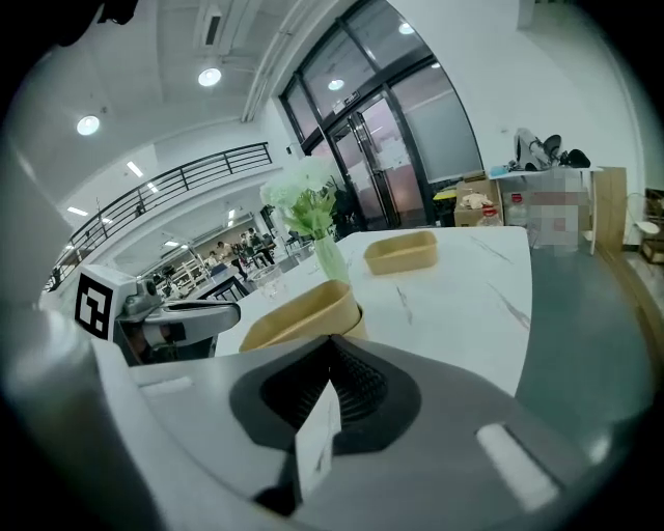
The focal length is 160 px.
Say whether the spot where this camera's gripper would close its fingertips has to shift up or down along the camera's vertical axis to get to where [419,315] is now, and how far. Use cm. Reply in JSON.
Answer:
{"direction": "down", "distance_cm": 3.1}

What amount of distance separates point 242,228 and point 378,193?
4.49 metres

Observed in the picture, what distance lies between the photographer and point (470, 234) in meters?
0.33

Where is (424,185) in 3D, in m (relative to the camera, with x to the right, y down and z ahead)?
(1.543, -1.239, 2.265)

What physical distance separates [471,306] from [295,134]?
16.856ft

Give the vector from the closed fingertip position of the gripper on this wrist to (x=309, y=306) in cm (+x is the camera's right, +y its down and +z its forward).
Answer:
(-3.3, 3.0, 16.0)

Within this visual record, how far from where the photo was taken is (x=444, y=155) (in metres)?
1.84

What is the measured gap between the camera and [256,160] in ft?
13.88

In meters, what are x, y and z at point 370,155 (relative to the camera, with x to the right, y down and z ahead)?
(0.752, -2.038, 2.702)

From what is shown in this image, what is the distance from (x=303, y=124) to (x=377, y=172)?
2667 millimetres

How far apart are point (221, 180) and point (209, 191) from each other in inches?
16.86

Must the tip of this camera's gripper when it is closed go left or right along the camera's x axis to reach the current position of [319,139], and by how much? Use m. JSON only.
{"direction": "left", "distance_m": 0.325}

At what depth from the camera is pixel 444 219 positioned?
6.452ft

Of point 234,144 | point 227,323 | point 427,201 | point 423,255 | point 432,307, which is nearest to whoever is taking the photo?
point 227,323

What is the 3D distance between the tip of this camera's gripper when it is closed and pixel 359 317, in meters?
0.10

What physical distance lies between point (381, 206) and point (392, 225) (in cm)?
46.1

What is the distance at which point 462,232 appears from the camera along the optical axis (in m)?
0.36

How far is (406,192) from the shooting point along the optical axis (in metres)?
2.64

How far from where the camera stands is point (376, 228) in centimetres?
353.4

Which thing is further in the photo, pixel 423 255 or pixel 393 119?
pixel 393 119

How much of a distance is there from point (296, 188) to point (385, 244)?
29.3cm

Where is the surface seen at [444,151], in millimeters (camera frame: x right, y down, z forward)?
(1711, -1640, 1817)

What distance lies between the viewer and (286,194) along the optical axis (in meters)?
0.22

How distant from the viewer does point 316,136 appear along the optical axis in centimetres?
325.3

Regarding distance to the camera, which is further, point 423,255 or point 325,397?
point 423,255

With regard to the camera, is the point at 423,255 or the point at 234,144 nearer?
the point at 423,255

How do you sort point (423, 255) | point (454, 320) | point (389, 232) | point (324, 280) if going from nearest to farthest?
point (454, 320) → point (423, 255) → point (324, 280) → point (389, 232)
